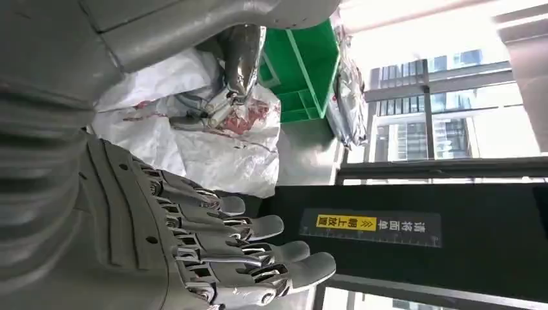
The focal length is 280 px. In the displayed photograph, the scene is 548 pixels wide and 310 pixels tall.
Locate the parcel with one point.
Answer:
[214, 148]

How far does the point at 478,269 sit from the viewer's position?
12.33 inches

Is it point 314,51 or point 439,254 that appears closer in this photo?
point 439,254

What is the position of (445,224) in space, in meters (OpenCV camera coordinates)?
(0.220, 0.087, 0.356)

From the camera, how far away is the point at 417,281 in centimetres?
33.1

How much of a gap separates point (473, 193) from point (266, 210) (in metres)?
0.302

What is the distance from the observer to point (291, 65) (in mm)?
516

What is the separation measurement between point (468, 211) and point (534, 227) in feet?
0.206

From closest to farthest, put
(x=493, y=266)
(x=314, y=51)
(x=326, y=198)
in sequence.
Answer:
(x=493, y=266), (x=326, y=198), (x=314, y=51)

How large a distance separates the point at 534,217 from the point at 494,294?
0.106 m

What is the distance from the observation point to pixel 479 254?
0.321 metres

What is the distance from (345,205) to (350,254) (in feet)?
0.253

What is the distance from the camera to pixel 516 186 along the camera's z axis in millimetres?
349

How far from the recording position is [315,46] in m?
0.700

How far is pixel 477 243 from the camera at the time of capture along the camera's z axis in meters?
0.329

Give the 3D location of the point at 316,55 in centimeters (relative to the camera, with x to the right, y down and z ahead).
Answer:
(10.7, -25.8, 71.1)

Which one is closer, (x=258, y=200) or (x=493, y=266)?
(x=493, y=266)

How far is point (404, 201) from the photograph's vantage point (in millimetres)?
397
